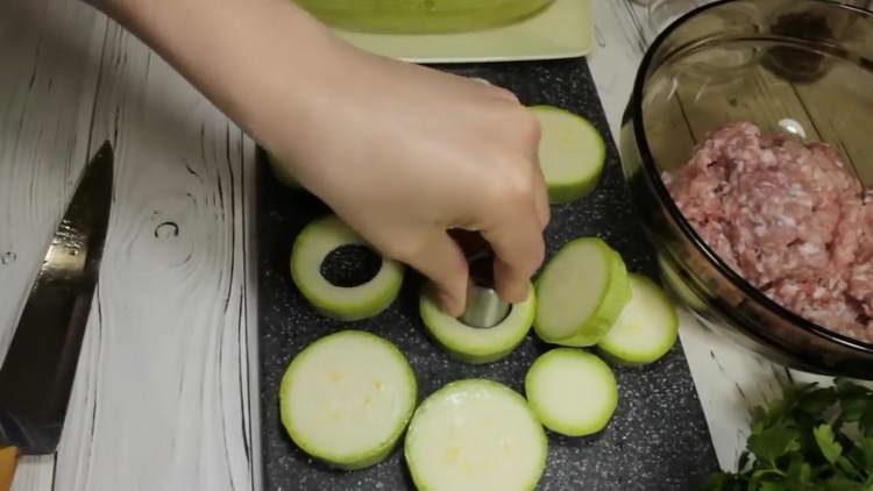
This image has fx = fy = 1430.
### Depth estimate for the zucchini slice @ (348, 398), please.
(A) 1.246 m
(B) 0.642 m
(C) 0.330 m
B

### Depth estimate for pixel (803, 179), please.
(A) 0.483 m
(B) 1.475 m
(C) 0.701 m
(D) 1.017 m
C

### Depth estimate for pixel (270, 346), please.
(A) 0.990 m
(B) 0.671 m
B

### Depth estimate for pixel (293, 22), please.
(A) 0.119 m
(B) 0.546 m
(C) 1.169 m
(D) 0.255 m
B

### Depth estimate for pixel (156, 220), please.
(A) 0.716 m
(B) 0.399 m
A

